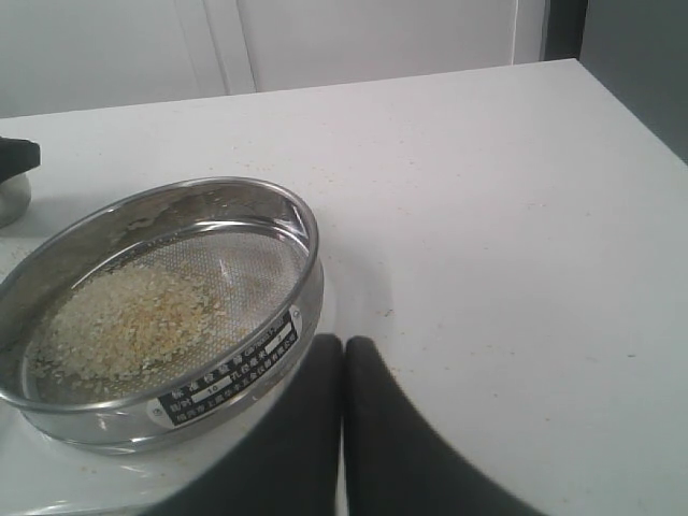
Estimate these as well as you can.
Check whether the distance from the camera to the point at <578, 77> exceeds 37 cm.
Yes
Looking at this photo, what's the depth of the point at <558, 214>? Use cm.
Roughly 41.8 cm.
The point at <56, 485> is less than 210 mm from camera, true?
No
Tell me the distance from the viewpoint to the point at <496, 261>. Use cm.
38.3 cm, roughly.
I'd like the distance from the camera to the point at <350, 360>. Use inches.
Its depth is about 4.0 in.
